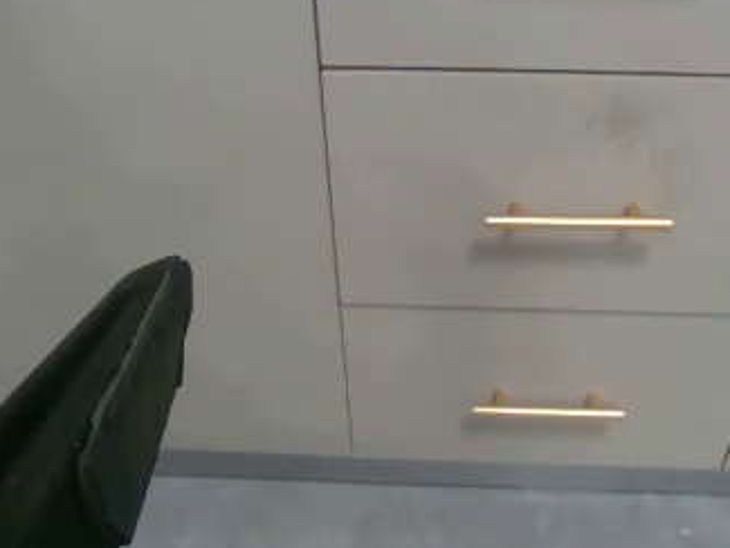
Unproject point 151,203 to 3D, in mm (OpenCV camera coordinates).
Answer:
(-183, -61, 655)

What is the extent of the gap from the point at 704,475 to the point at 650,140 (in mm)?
447

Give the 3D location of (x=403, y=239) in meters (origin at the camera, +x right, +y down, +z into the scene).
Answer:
(0.035, -0.030, 0.651)

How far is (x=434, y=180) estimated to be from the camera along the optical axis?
2.010 feet

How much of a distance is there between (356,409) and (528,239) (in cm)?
28.4

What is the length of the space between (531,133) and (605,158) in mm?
66

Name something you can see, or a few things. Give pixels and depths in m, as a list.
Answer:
- drawers [607,144]: 0.581 m

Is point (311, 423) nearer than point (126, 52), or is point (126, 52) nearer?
point (126, 52)

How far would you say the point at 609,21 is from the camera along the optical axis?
1.718 feet

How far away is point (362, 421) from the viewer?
81.1 centimetres

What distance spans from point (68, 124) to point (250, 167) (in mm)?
148

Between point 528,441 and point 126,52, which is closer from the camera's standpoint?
point 126,52

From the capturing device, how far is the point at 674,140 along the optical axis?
574mm

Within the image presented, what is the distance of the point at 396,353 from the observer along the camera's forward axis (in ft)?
2.428

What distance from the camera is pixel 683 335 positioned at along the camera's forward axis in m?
0.694

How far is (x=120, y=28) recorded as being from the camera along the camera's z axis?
1.841 feet

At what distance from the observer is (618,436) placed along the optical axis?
79.9cm
